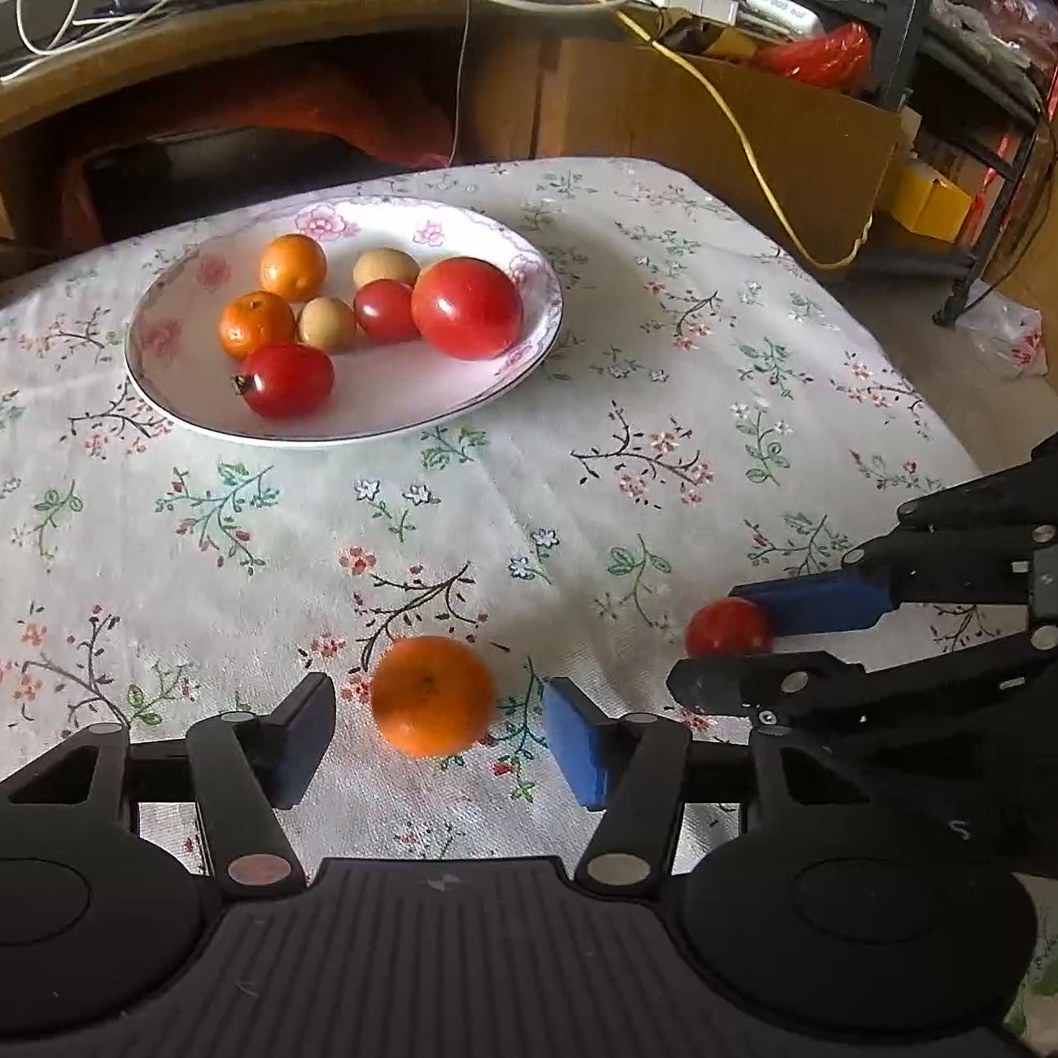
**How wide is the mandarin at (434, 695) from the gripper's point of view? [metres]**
0.031 m.

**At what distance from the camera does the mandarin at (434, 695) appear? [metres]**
0.136 m.

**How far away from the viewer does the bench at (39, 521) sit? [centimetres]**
19.9 cm.

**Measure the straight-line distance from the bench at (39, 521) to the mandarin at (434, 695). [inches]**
6.8 in.

